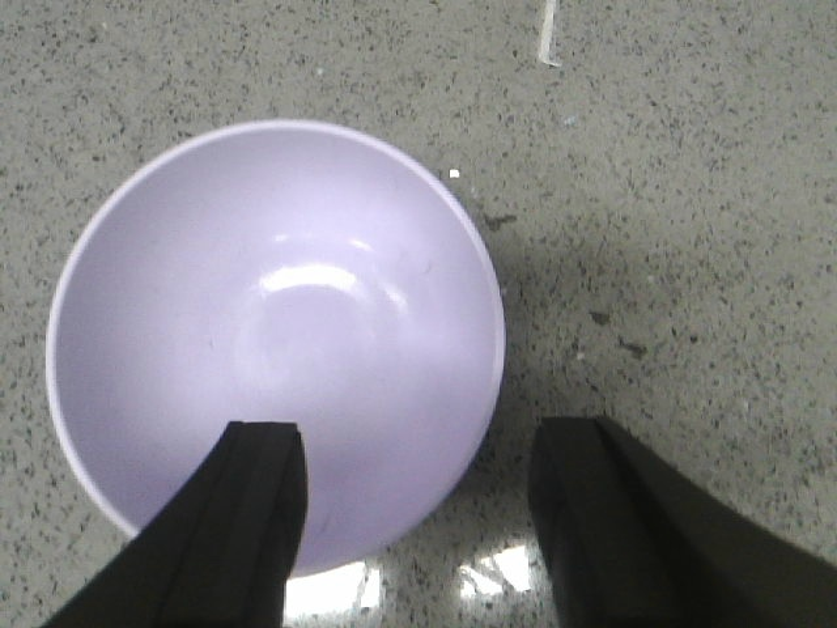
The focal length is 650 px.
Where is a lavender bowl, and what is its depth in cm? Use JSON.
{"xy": [273, 326], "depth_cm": 24.1}
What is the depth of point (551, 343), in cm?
24.9
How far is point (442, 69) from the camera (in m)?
0.275
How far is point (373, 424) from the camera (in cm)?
23.3
